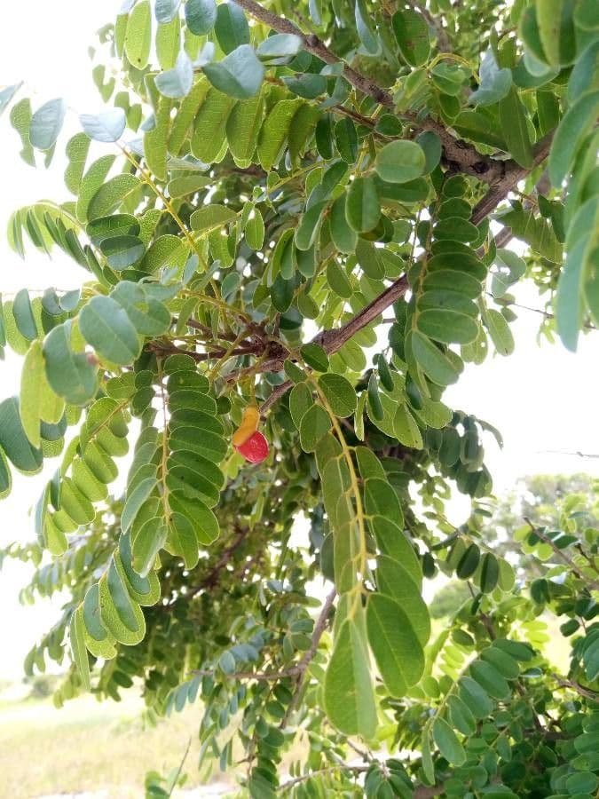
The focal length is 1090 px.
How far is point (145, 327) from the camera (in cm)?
36.4
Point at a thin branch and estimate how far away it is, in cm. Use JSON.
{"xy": [341, 334], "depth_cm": 46.8}
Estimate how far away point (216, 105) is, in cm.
41.7
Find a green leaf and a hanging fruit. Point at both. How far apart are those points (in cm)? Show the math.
Green leaf: pixel (350, 684), depth ≈ 33.1 cm
Hanging fruit: pixel (250, 437), depth ≈ 47.7 cm
Offset across the image ≈ 7.9 cm
Depth offset = 47.7 - 33.1 = 14.6 cm
Total distance = √(offset across the image² + depth offset²) = √(7.9² + 14.6²) = 16.6 cm
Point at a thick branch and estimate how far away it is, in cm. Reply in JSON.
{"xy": [509, 181], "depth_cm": 42.6}
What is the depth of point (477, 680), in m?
0.610
